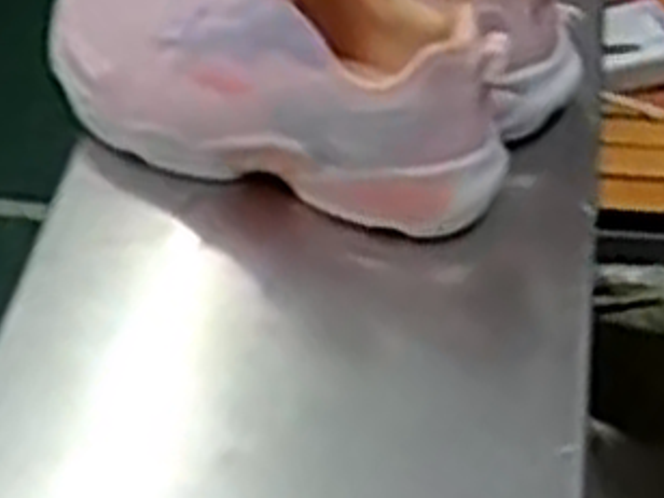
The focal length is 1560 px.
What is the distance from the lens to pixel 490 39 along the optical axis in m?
0.625

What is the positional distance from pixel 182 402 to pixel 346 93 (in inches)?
5.42

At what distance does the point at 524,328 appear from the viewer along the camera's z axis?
0.666m

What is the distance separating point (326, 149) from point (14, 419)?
16.4cm

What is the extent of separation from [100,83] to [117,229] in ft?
0.214

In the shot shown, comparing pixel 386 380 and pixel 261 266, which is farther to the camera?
pixel 261 266

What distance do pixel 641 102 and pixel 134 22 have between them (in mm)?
454

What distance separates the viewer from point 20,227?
27.28 inches

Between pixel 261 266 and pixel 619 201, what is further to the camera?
pixel 619 201

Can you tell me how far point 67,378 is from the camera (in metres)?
0.608

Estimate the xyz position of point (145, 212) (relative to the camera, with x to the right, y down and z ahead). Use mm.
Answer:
(-83, -16, 708)

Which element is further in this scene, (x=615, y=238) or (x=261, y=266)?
(x=615, y=238)

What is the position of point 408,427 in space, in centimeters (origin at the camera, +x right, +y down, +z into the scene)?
(3.0, 6.9, 60.1)

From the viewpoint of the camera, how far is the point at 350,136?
0.634 meters

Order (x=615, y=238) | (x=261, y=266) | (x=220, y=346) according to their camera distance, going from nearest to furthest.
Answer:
(x=220, y=346)
(x=261, y=266)
(x=615, y=238)

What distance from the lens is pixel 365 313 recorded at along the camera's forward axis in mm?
690

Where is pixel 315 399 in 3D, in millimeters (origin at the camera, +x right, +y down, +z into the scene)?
(-6, 58, 605)

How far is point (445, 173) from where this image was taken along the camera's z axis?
2.068 feet

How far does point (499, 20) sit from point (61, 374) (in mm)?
230

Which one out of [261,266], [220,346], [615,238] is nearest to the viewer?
[220,346]

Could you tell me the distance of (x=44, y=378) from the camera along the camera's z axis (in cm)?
60.7

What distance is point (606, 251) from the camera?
0.981 m

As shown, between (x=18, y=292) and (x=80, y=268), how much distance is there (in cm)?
3.0
